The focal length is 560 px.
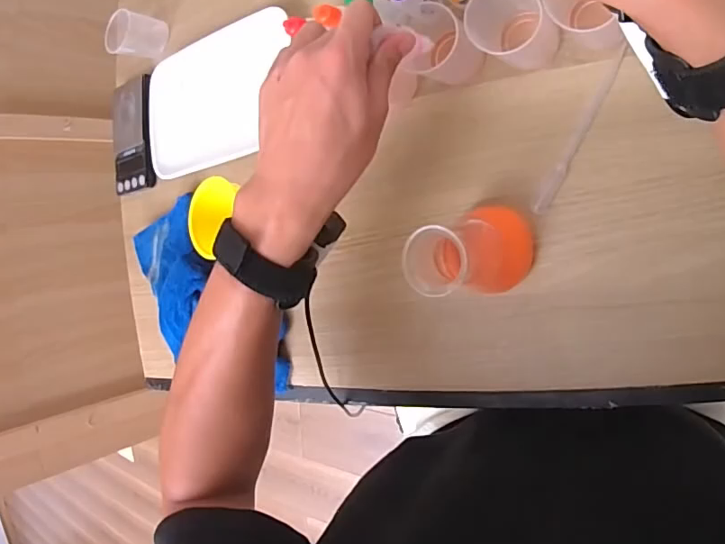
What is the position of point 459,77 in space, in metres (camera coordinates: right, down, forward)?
(0.072, -0.151, 0.405)

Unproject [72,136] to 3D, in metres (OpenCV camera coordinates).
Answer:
(-0.475, -0.214, 0.790)

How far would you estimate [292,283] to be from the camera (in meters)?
0.333

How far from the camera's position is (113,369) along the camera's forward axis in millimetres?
811

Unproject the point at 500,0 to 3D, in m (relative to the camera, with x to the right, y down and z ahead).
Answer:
(0.100, -0.209, 0.379)

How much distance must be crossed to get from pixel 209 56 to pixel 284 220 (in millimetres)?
307

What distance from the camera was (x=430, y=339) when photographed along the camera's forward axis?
451mm

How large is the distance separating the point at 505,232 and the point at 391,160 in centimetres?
11.9

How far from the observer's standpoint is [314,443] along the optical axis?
1487 mm

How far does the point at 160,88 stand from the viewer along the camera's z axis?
563 millimetres

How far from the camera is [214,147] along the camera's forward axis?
1.736 ft

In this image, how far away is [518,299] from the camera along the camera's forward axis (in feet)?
1.313

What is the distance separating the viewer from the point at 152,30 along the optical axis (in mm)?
587

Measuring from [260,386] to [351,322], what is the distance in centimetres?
14.1

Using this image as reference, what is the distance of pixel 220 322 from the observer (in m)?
0.337
